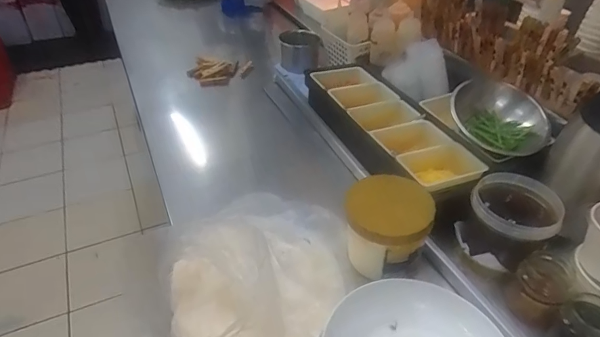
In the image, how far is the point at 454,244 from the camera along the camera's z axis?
666 millimetres

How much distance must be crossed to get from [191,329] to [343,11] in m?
0.985

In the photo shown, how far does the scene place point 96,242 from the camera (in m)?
1.746

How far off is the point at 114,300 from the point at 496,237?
139.7 centimetres

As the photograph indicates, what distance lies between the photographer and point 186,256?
573 millimetres

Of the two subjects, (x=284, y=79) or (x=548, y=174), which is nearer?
(x=548, y=174)

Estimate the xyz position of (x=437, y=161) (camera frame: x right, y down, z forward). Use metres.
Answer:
(0.259, -0.013, 0.790)

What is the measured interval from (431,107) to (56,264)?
1591mm

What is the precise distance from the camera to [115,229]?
71.15 inches

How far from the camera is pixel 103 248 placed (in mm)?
1726

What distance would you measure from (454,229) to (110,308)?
1.347 m

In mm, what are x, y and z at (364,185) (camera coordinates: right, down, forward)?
(92, 24, 597)

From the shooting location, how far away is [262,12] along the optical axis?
5.349ft

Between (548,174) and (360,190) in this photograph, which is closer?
(360,190)

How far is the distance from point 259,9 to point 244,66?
586mm

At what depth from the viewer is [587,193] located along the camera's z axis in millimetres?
641

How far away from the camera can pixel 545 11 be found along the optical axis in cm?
117.0

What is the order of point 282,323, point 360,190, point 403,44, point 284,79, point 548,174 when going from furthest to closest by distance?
point 284,79
point 403,44
point 548,174
point 360,190
point 282,323

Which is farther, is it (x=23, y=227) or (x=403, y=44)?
(x=23, y=227)

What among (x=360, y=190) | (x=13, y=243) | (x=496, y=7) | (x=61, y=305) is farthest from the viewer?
(x=13, y=243)

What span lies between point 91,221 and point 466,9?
1691 mm

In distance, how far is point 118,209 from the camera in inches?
74.29

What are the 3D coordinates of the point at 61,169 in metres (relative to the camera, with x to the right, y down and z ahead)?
(-1.324, 0.006, 2.324)
